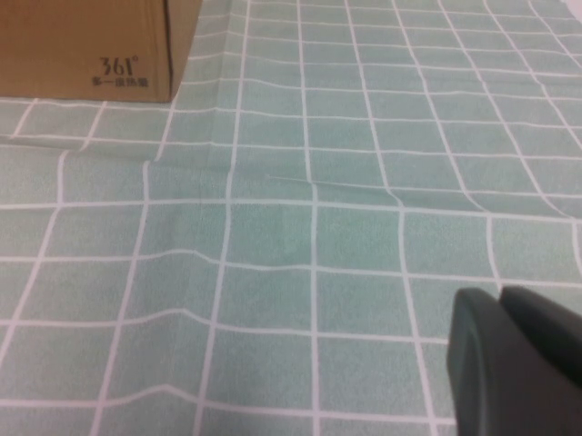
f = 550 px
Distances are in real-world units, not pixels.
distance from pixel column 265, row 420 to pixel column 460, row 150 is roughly 0.232 meters
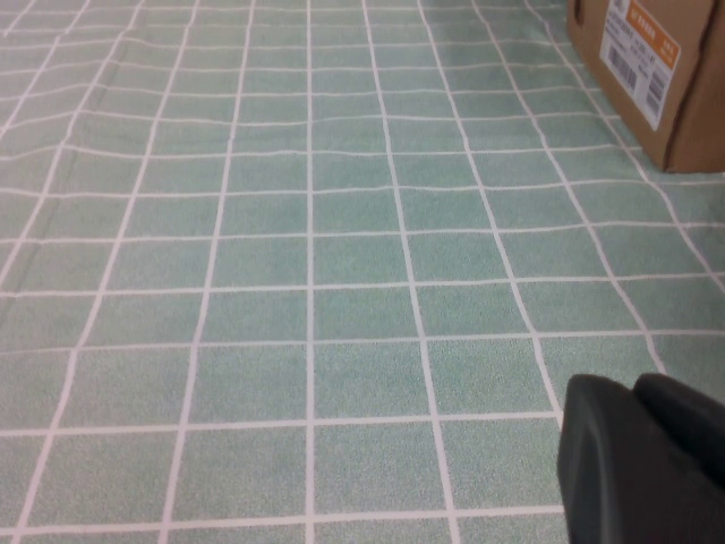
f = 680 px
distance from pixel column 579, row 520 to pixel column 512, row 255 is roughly 0.241 meters
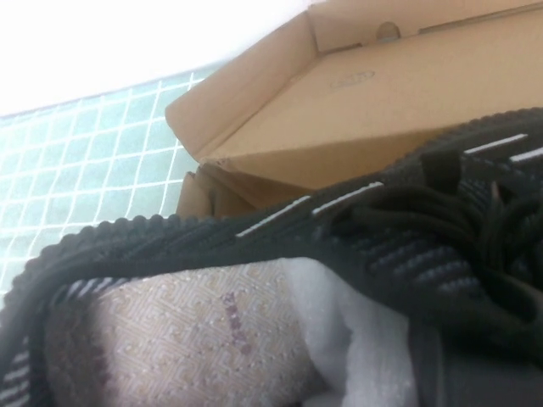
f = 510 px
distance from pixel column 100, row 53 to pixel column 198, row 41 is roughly 0.128 meters
